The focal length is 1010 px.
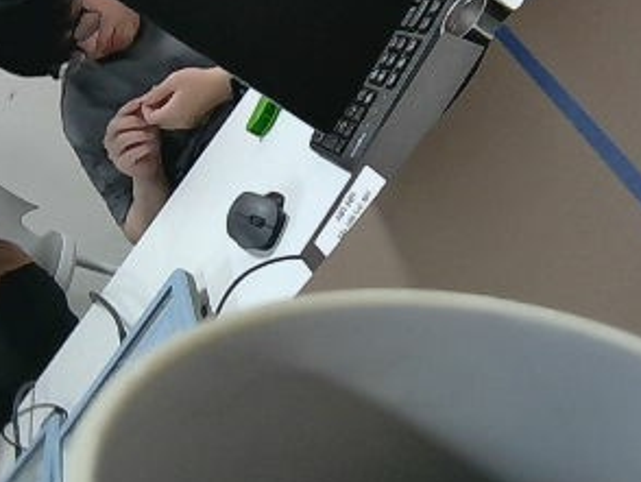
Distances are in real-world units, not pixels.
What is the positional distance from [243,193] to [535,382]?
1.00 meters

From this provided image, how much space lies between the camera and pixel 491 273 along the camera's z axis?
0.57 m

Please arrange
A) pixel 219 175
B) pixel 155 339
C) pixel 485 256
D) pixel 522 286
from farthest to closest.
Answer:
pixel 219 175, pixel 155 339, pixel 485 256, pixel 522 286

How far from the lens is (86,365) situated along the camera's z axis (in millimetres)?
1445

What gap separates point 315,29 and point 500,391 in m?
0.62

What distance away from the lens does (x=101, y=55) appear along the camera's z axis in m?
1.57

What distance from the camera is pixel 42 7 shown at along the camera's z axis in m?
1.41

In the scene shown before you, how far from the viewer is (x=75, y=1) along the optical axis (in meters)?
1.45

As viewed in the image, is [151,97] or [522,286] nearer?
[522,286]

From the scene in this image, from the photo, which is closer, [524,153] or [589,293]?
[589,293]

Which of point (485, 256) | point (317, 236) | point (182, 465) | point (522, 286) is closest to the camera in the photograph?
point (182, 465)

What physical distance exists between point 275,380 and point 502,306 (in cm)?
3.3

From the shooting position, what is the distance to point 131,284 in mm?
1440

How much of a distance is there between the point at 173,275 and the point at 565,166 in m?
0.72

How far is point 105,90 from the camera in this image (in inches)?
62.77

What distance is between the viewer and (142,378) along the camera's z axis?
0.12 meters

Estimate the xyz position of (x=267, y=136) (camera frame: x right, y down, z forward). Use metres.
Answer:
(-0.067, -0.132, 1.266)

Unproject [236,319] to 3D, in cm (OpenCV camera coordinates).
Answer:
(-1.1, 1.0, 13.3)

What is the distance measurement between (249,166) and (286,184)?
0.14 meters

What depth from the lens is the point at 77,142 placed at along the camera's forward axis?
1656 millimetres

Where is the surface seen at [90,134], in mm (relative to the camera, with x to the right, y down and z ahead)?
(-374, -174, 1636)

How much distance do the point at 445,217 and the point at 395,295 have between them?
19.79 inches

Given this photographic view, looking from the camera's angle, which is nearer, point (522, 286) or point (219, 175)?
point (522, 286)
